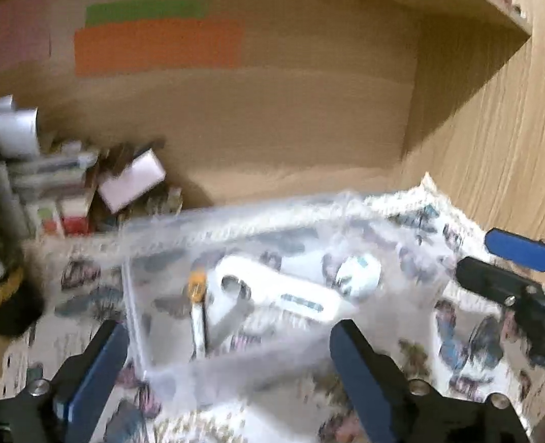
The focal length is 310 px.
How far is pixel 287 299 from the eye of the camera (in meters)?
0.274

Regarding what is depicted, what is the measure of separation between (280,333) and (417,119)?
0.437 metres

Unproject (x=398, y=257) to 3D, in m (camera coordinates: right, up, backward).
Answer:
(0.129, -0.034, -0.297)

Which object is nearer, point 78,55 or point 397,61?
point 78,55

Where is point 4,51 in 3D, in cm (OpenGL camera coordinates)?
(-29.6, 20.8, -21.9)

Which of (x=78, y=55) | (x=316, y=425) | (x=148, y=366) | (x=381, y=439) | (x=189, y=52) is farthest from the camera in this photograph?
(x=189, y=52)

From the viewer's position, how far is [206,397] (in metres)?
0.183

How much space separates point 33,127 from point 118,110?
141 mm

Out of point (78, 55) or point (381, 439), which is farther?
point (78, 55)

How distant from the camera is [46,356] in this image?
0.643ft

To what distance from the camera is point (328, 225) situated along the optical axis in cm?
40.8

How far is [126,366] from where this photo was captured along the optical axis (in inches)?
8.22

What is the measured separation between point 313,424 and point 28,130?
328 millimetres

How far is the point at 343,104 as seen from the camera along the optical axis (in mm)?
449

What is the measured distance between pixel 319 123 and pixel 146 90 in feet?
0.821

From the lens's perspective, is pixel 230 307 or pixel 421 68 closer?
pixel 230 307

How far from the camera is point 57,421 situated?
52 mm

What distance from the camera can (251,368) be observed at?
0.588ft

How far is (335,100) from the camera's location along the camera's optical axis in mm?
441

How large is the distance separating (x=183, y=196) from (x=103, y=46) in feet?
0.755

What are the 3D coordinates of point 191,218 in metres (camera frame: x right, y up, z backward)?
(-0.074, 0.003, -0.281)

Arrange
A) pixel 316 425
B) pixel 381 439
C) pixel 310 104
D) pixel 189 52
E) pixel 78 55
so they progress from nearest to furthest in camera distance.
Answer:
pixel 381 439 < pixel 316 425 < pixel 78 55 < pixel 189 52 < pixel 310 104

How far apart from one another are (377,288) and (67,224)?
0.330m
